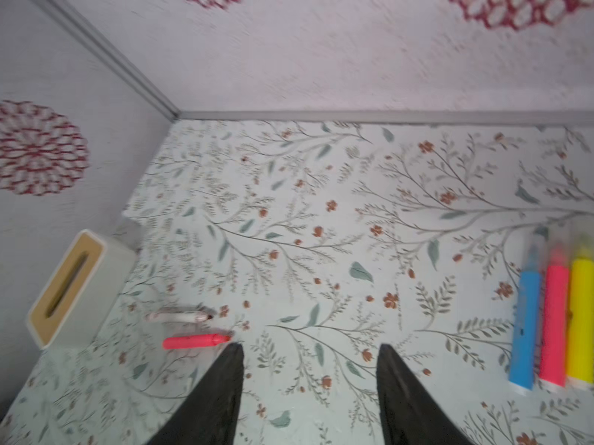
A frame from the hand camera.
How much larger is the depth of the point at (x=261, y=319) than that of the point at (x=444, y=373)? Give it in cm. roughly 10.8 cm
